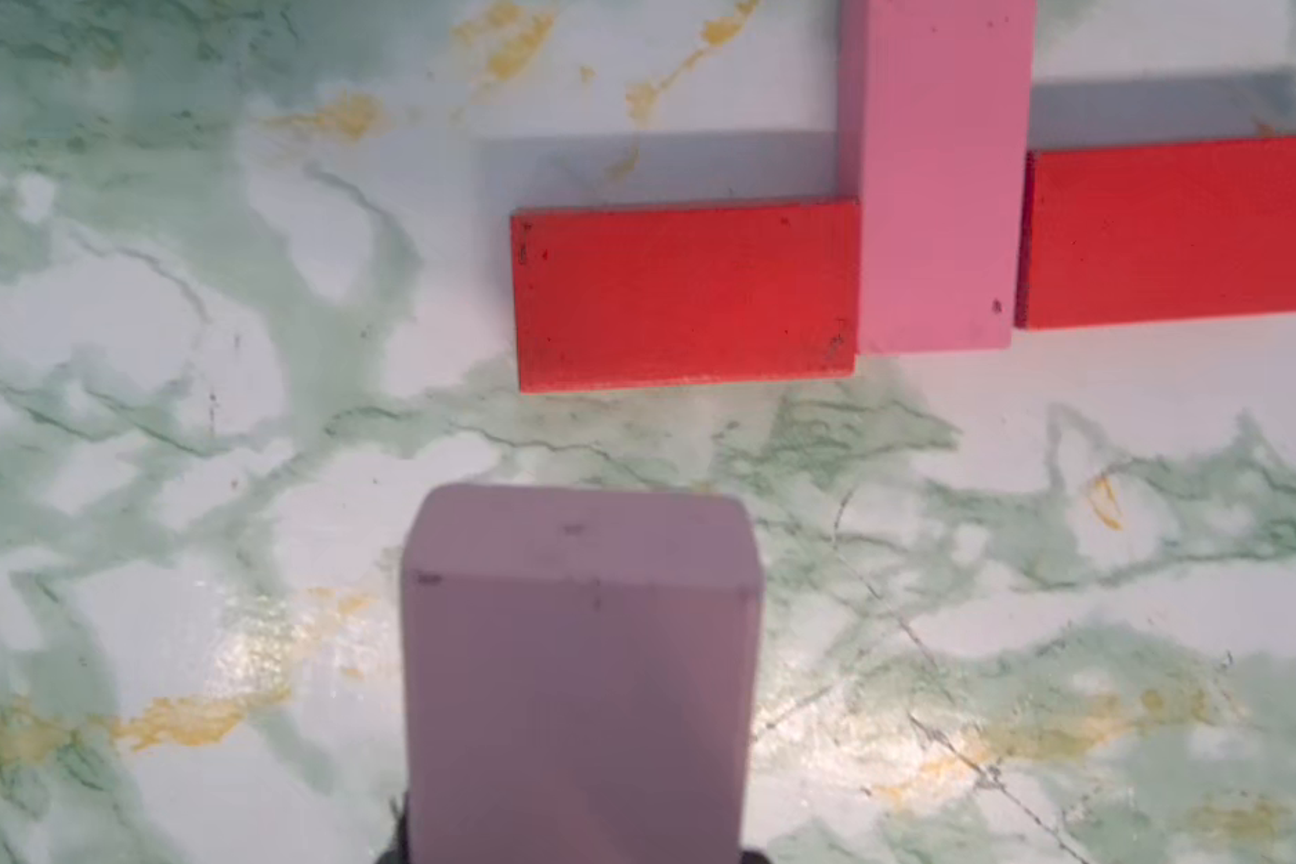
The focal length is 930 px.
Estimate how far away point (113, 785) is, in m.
0.19
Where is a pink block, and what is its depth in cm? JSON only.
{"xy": [941, 31], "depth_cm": 15.7}
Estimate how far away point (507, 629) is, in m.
0.07
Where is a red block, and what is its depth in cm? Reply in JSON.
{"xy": [655, 296], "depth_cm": 16.7}
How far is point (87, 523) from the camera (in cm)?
18.1
